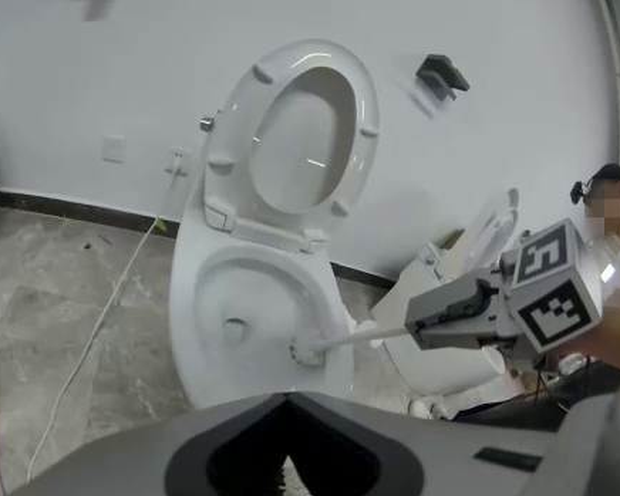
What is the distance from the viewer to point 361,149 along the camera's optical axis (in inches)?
18.92

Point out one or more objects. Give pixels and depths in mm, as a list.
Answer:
- brush (306, 351): 415 mm

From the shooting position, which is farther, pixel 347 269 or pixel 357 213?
pixel 347 269

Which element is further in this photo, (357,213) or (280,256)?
(357,213)

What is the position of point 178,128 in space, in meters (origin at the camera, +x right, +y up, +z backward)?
(-0.421, 0.421, -0.612)

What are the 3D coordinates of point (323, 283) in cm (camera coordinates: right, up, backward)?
(3.3, -8.3, -50.4)

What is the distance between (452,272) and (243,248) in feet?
2.861

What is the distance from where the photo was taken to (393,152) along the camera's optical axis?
0.872 metres

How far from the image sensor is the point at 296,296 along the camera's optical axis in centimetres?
53.6

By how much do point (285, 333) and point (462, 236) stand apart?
2.753 ft

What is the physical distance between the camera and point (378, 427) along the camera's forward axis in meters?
0.062

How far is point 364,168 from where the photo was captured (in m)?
0.506

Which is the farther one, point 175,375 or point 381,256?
point 381,256

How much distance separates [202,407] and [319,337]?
28.2 centimetres

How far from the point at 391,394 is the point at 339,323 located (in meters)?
0.708

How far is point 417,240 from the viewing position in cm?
125.6

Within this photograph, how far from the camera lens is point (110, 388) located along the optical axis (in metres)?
0.333

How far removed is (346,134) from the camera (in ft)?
1.540
